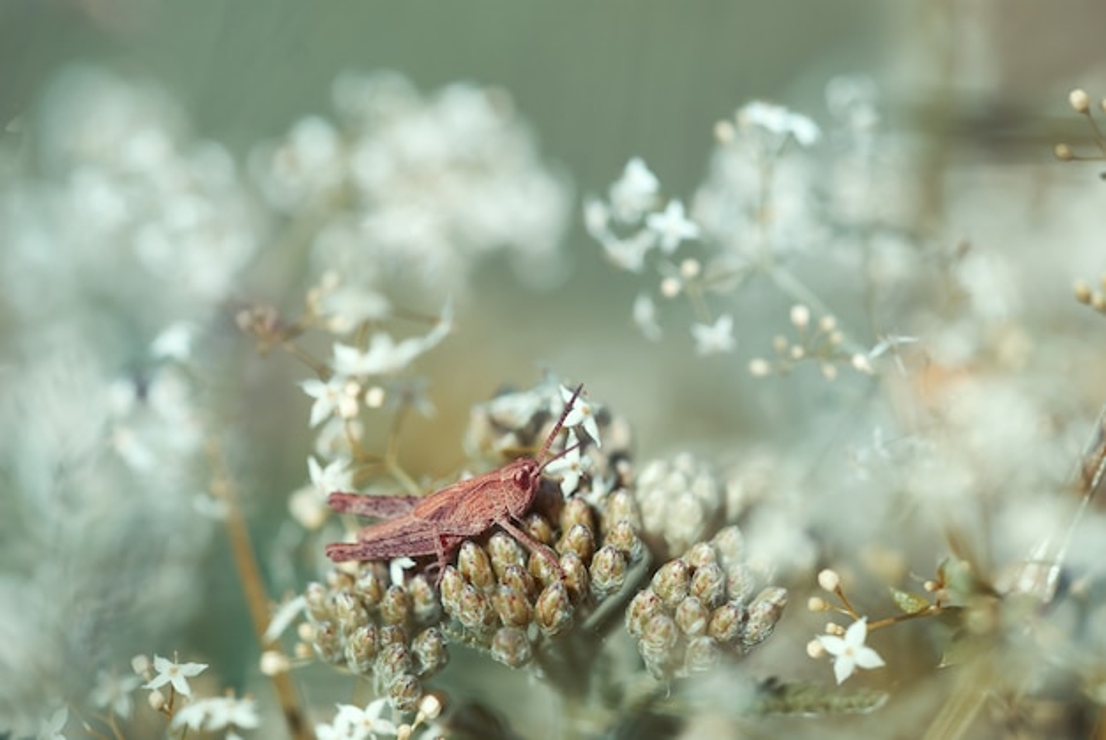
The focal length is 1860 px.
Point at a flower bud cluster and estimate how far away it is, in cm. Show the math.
Location: (530, 581)
Edge pixels: (446, 634), (638, 520)
Apparent size = √((638 - 446)² + (634 - 520)²) = 223 px
Physical size ≈ 1.4 cm
Depth = focal length × physical size / apparent size = 1860 × 1.4 / 223 = 11.7 cm
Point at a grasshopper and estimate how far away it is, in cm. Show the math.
Location: (449, 513)
Edge pixels: (327, 551), (571, 449)
Apparent size = √((571 - 327)² + (551 - 449)²) = 264 px
Physical size ≈ 1.6 cm
Depth = focal length × physical size / apparent size = 1860 × 1.6 / 264 = 11.3 cm
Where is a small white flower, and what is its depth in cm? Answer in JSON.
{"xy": [389, 350], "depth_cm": 13.4}
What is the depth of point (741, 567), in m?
0.12
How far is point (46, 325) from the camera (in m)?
0.17
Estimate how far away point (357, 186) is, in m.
0.18
